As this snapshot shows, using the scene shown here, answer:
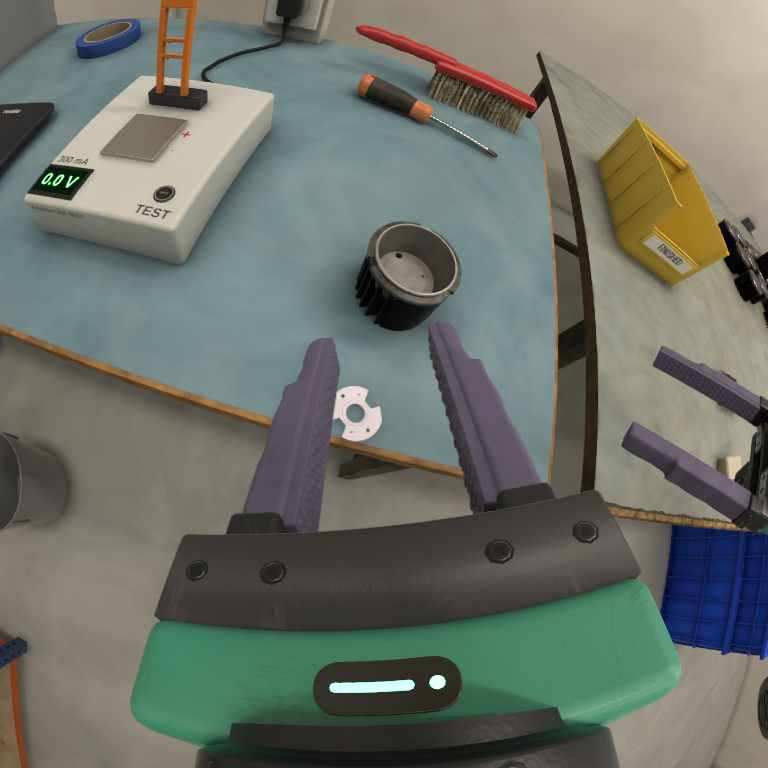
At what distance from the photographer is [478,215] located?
38.2 centimetres

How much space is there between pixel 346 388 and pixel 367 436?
3.9 centimetres

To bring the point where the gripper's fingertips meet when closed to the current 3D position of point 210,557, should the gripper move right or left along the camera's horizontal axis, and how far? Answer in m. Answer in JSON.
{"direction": "left", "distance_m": 0.031}

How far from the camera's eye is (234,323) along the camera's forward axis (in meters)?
0.271

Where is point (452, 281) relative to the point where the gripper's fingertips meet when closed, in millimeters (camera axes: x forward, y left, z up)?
(101, -51, 58)

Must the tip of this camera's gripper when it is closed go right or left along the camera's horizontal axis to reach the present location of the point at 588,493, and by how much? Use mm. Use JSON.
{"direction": "right", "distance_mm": 38}

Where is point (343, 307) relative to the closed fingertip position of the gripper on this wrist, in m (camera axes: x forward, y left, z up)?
(0.134, 0.032, 0.045)

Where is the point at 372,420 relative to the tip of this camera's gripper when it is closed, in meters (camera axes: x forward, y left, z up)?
(0.112, 0.008, -0.043)

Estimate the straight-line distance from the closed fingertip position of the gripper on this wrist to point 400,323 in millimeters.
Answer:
132

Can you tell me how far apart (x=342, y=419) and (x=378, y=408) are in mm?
29

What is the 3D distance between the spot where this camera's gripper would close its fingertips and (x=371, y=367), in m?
0.127

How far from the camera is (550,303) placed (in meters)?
0.376

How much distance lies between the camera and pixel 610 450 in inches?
13.67

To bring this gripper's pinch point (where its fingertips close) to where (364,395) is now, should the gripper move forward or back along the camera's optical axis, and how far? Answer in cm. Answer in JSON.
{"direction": "forward", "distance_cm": 11.6}

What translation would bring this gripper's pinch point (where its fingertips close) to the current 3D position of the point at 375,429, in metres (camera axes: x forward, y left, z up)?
(0.111, 0.006, -0.050)

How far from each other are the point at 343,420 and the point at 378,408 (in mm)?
28

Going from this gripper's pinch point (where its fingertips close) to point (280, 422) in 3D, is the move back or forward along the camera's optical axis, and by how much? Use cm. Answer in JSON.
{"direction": "back", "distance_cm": 5.6}

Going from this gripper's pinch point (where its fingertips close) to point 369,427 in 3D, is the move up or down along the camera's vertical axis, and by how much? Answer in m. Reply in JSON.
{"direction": "down", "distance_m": 0.048}

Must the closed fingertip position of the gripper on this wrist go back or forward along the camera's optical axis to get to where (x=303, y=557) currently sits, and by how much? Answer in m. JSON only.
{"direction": "back", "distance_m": 0.109}

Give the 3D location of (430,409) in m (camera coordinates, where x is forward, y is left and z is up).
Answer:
(0.299, -0.037, -0.020)
